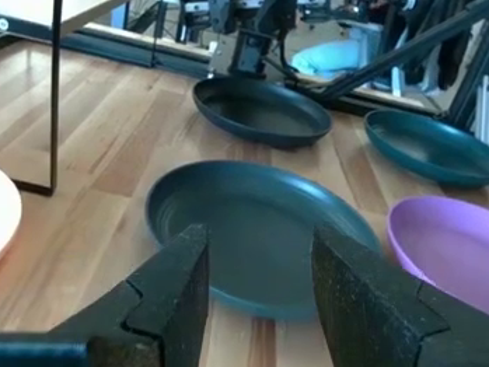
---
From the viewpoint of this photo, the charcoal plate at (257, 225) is 16.2in away.
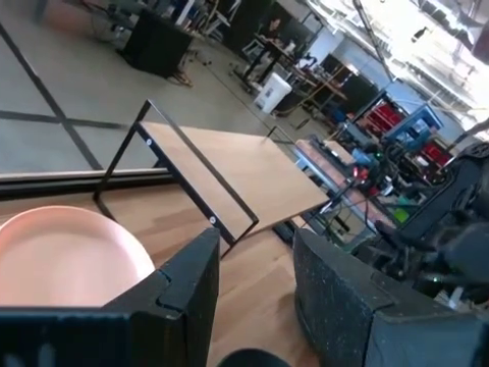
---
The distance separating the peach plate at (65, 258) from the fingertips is 13.6in.
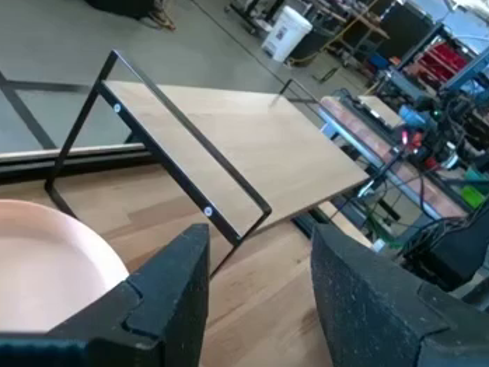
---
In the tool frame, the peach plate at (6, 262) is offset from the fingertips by 7.9in to the left, 6.1in down and 9.5in forward.
